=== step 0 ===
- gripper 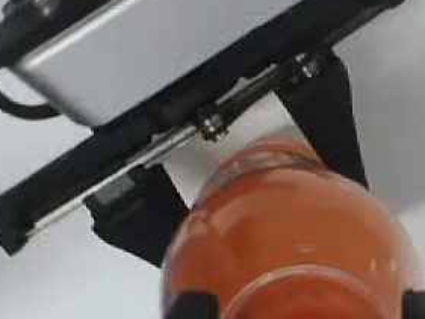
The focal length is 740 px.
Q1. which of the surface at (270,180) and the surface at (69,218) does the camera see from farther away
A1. surface at (69,218)

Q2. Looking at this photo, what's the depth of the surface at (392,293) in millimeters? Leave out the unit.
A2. 134

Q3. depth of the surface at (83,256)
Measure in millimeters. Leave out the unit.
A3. 350

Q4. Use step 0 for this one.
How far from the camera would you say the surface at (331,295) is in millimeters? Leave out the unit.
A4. 109

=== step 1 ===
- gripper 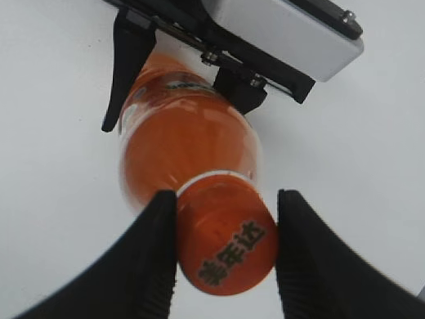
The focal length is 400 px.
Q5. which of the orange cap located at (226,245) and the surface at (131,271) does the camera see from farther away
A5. orange cap located at (226,245)

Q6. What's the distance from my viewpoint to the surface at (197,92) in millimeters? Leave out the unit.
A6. 180

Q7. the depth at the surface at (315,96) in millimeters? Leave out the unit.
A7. 358

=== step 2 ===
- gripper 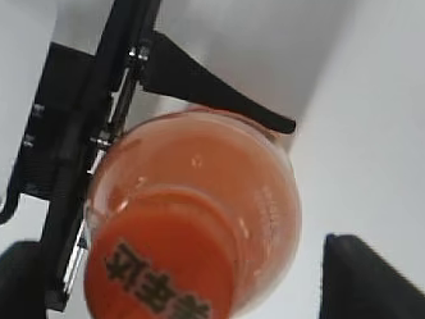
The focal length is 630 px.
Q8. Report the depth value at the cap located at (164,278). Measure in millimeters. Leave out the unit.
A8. 117

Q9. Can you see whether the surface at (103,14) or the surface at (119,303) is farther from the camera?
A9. surface at (103,14)

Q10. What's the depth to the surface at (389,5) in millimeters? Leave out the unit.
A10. 332

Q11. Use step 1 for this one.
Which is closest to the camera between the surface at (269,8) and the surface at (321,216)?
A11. surface at (269,8)

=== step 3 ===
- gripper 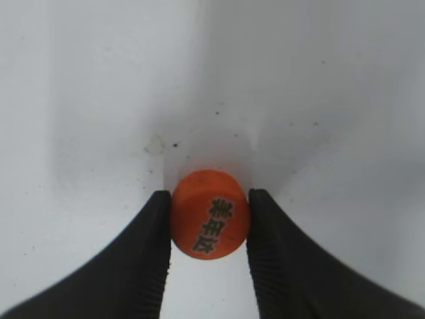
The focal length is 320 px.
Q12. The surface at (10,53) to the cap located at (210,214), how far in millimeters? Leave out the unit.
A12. 83

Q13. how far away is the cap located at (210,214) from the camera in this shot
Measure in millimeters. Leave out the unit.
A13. 107

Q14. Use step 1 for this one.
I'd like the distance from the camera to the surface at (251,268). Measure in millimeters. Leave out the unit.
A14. 114

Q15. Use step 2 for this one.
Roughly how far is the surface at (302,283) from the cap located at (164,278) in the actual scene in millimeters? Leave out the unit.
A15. 252

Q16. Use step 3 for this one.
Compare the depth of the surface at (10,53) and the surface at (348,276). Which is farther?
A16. surface at (10,53)

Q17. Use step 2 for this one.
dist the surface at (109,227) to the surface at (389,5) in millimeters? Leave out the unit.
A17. 256

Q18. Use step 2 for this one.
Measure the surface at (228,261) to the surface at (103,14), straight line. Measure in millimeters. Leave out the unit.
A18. 256

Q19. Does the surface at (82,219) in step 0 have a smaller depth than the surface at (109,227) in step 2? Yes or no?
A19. No.

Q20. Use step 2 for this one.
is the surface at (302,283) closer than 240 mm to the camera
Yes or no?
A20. No.

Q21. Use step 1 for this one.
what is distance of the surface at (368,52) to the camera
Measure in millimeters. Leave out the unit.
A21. 353

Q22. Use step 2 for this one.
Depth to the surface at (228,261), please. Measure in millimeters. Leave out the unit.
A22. 119

